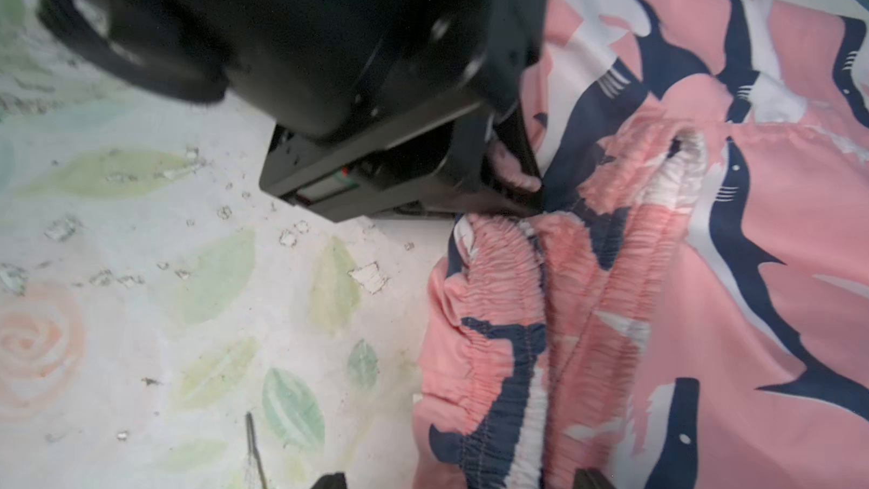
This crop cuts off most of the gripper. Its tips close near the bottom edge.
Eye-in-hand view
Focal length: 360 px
Tell me how much farther the gripper must advance to line up with the fabric at (701, 335). Give it in inches. Round it.
Answer:
About 2 inches.
How far laterally do the gripper fingers have to travel to be aligned with the fabric at (701, 335)? Give it in inches. Round it.
Answer:
Right: 4 inches.
